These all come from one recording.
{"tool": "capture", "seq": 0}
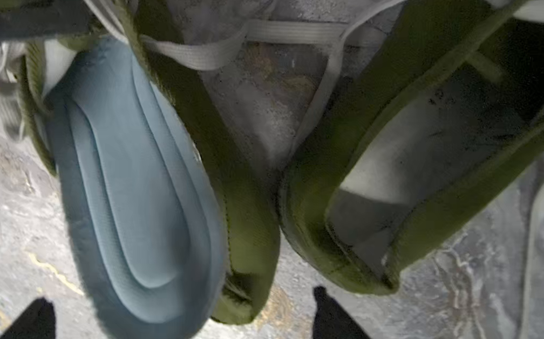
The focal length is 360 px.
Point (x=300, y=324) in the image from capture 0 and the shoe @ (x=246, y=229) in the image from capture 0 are 9 cm apart.
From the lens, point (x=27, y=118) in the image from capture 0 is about 14 cm away.
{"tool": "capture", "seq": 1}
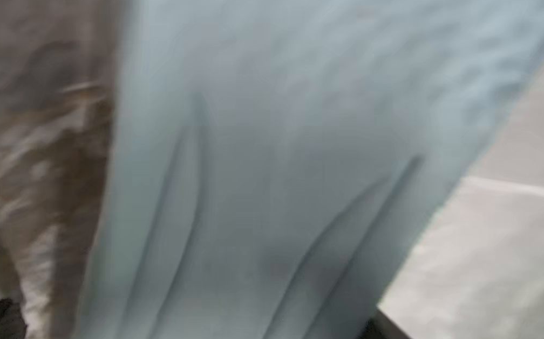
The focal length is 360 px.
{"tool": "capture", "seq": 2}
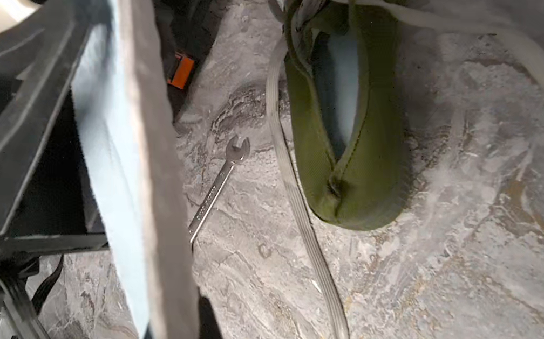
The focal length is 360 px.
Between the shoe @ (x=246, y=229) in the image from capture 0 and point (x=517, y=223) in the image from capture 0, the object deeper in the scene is point (x=517, y=223) in the image from capture 0.
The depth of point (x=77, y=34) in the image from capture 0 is 13 cm.
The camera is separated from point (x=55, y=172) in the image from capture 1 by 8 cm.
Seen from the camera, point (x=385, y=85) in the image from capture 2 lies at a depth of 25 cm.
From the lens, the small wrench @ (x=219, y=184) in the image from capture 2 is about 38 cm away.
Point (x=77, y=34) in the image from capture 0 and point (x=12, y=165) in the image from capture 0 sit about 13 cm from each other.
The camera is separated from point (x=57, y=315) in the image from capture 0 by 23 cm.
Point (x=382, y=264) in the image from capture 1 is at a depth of 10 cm.
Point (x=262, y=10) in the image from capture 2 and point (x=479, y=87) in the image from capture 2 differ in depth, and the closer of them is point (x=479, y=87) in the image from capture 2.
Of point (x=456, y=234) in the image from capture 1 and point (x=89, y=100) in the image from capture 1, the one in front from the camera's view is point (x=89, y=100) in the image from capture 1.
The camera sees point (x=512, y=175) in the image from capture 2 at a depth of 26 cm.
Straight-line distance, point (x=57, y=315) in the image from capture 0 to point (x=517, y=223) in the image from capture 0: 29 cm.
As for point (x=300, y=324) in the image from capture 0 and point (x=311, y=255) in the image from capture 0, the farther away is point (x=300, y=324) in the image from capture 0.
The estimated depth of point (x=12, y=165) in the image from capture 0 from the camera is 21 cm.
